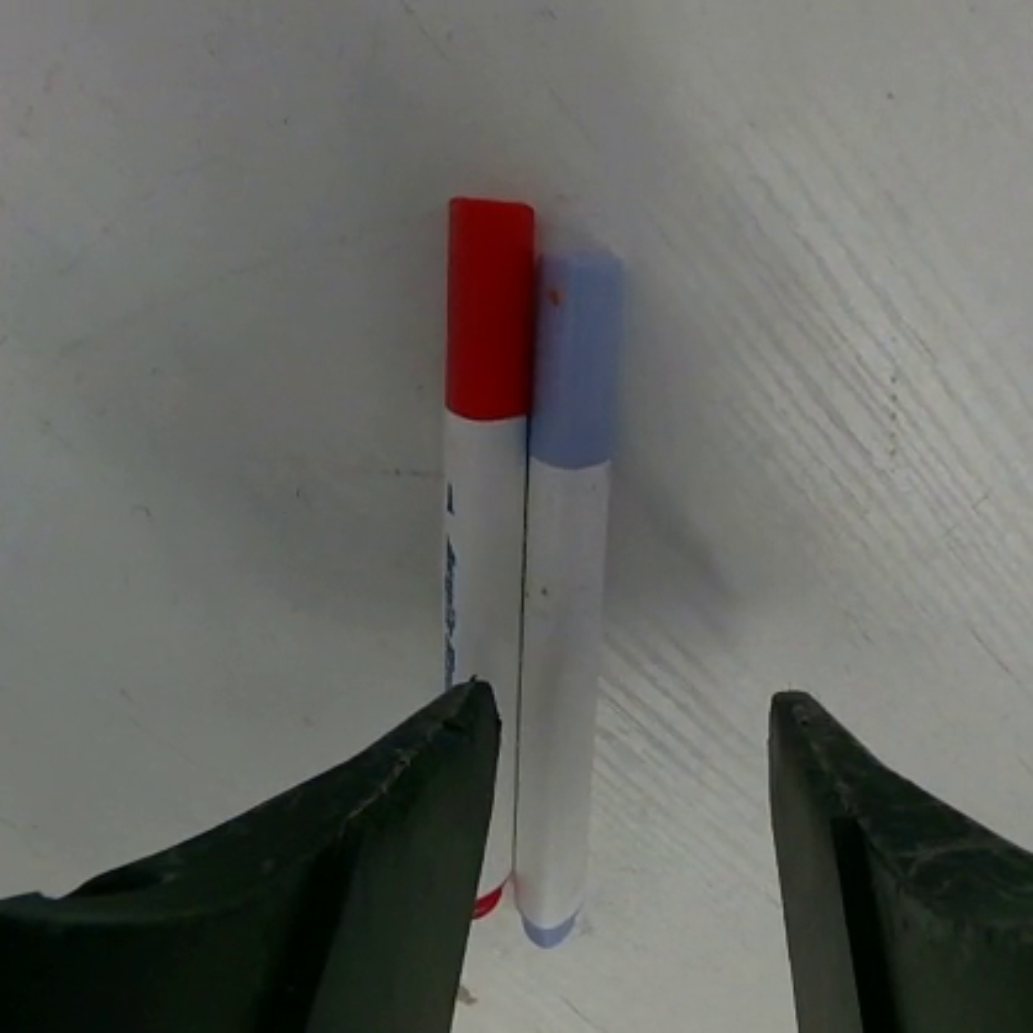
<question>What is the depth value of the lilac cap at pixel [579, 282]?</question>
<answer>5.5 in</answer>
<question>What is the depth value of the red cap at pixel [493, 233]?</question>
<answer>5.4 in</answer>
